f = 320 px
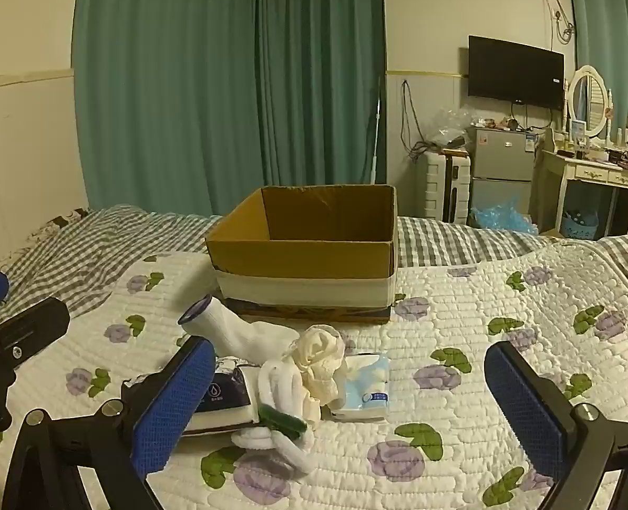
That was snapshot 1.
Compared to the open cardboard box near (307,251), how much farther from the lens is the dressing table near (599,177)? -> Around 1.032m
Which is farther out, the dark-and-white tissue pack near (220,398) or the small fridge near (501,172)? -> The small fridge
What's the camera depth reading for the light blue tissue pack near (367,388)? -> Around 0.281m
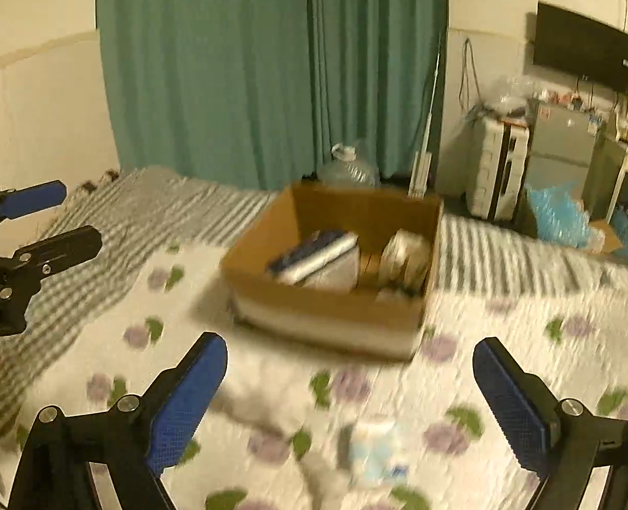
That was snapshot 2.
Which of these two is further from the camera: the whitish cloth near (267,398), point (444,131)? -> Point (444,131)
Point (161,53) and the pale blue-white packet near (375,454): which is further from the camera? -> Point (161,53)
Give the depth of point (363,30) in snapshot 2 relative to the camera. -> Around 1.748m
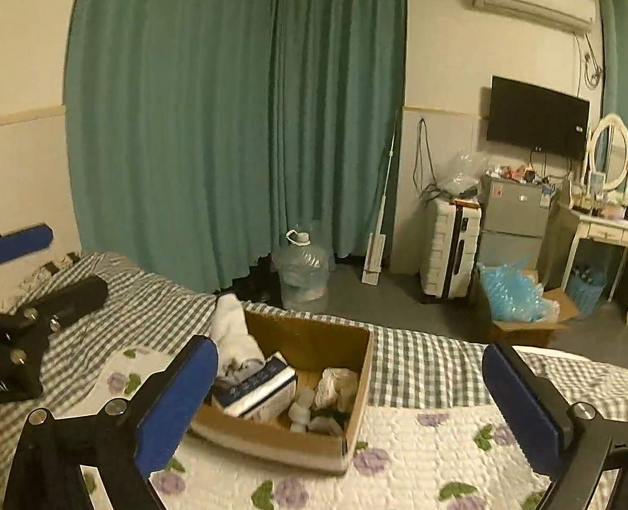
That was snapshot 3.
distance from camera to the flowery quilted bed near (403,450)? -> Around 0.369m
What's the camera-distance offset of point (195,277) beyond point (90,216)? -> Around 0.719m
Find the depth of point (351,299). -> Around 1.985m
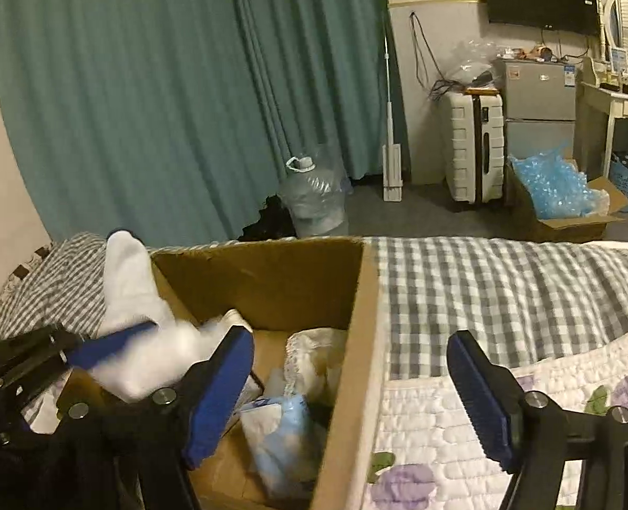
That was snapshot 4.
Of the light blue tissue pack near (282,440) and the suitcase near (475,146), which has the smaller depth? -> The light blue tissue pack
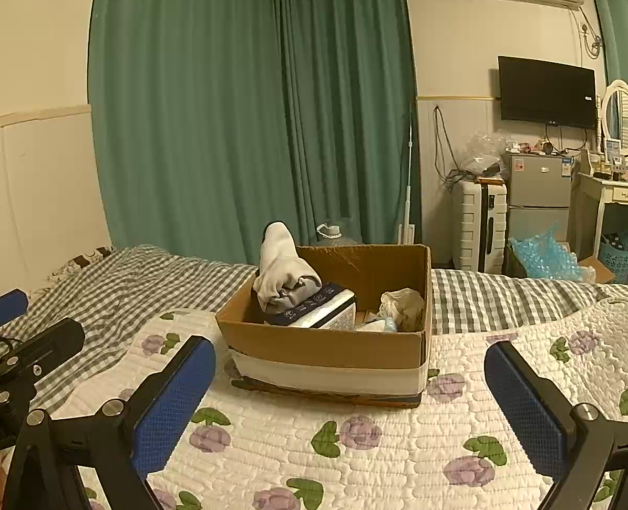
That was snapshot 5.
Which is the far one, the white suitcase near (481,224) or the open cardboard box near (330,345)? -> The white suitcase
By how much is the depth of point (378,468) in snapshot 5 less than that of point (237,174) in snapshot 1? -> 1.742m
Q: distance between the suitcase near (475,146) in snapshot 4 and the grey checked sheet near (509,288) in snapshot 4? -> Around 1.331m
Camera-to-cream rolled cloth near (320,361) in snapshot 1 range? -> Around 0.264m
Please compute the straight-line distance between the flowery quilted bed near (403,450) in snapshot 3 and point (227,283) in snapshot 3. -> Around 1.714m
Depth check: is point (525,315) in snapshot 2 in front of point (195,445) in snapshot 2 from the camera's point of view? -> No
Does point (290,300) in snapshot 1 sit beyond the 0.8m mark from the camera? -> No
